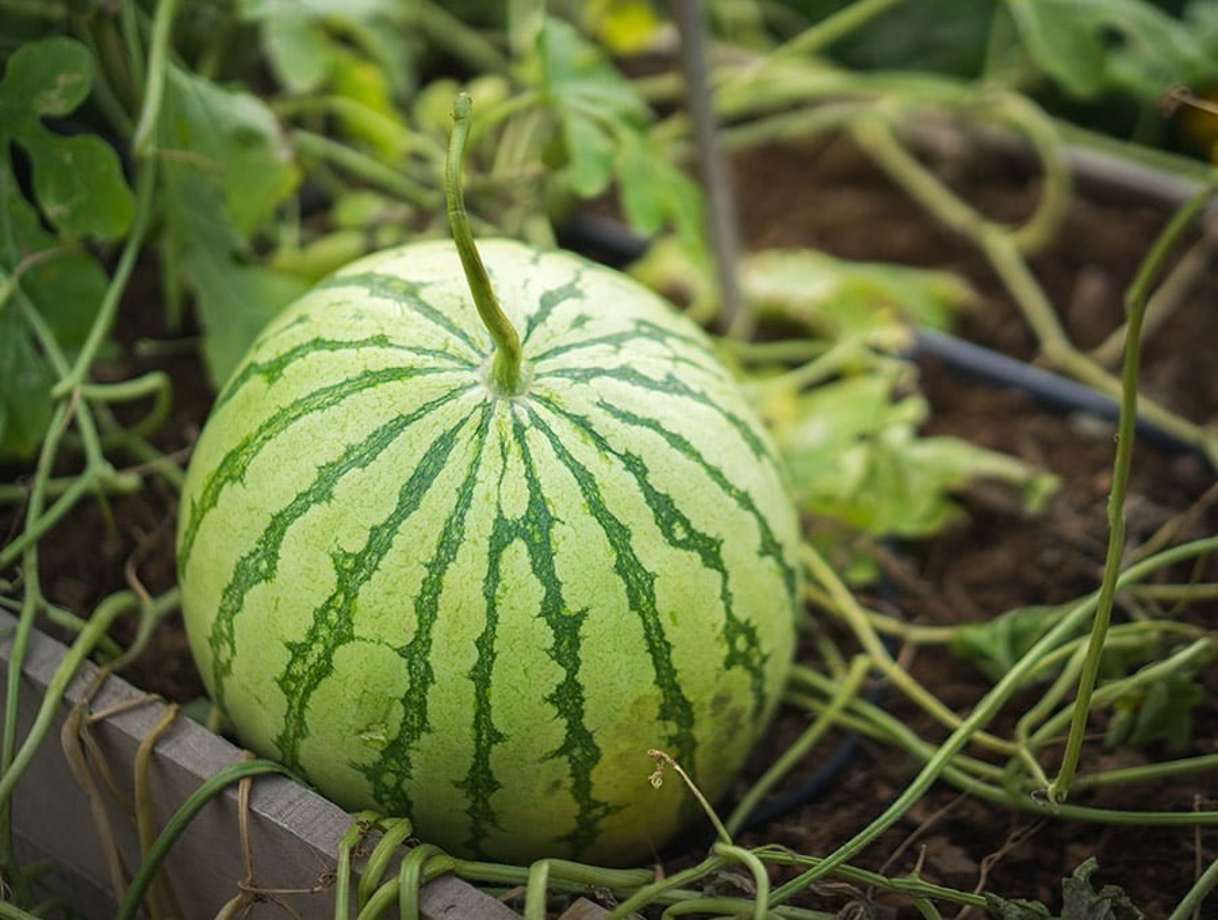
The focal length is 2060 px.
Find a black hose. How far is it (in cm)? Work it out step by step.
Position in the image: (1035, 384)
Edges: (916, 336), (1195, 447)
Size in pixels = √((1195 − 916)² + (447 − 336)²) = 300 px
True size ≈ 16.1 cm
Distance from the camera = focal length × true size ÷ size in pixels = 2060 × 16.1 ÷ 300 = 110.6 cm
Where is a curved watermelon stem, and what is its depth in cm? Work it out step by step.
Position in the image: (474, 267)
Edges: (458, 96), (509, 394)
Size in pixels = √((509 − 458)² + (394 − 96)²) = 302 px
True size ≈ 10.5 cm
Distance from the camera = focal length × true size ÷ size in pixels = 2060 × 10.5 ÷ 302 = 71.6 cm
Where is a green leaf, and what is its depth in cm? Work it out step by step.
Position in the image: (223, 211)
Edges: (213, 84), (226, 376)
Size in pixels = √((226 − 213)² + (376 − 84)²) = 292 px
True size ≈ 13.0 cm
Distance from the camera = focal length × true size ÷ size in pixels = 2060 × 13.0 ÷ 292 = 91.7 cm
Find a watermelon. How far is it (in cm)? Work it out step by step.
Position in the image: (491, 549)
Edges: (269, 328), (724, 788)
Size in pixels = √((724 − 269)² + (788 − 328)²) = 647 px
True size ≈ 23.6 cm
Distance from the camera = focal length × true size ÷ size in pixels = 2060 × 23.6 ÷ 647 = 75.1 cm
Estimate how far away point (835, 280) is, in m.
1.129
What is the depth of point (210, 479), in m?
0.774
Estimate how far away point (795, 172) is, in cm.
133.8
